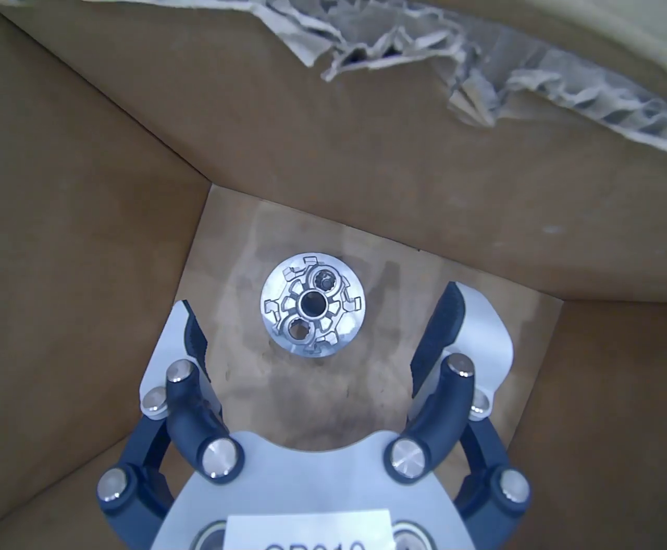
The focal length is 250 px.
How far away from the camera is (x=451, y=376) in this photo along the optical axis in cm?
7.4

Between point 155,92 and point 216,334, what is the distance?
0.17 metres

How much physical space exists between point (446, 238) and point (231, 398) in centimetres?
19.9

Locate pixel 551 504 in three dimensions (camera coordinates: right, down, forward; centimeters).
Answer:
(13.8, 13.3, 13.5)

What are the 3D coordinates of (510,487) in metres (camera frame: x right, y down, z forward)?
(0.050, 0.055, 0.063)

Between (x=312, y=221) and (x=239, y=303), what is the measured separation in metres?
0.09

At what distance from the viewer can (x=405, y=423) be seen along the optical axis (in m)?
0.19

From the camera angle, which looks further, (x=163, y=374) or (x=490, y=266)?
(x=490, y=266)

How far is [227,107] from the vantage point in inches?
3.43

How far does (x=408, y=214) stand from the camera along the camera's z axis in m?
0.13

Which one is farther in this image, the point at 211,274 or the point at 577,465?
the point at 211,274

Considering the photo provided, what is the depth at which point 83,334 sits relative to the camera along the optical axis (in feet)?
0.47

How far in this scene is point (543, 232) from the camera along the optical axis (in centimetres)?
9.5

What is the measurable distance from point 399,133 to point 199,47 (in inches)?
2.30

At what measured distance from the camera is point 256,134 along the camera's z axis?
101 millimetres

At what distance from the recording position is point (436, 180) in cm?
8.9

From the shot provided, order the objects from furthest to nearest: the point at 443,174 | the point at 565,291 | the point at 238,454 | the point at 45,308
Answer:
the point at 565,291 → the point at 45,308 → the point at 443,174 → the point at 238,454

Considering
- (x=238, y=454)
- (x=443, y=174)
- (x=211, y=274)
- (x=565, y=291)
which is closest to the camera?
(x=238, y=454)

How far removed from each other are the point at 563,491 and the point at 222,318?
0.823ft

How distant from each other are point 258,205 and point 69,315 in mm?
134

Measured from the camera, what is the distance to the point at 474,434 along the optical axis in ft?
0.25

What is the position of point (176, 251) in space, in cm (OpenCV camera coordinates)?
(-11.3, -2.0, 19.6)

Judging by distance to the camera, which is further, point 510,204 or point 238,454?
point 510,204
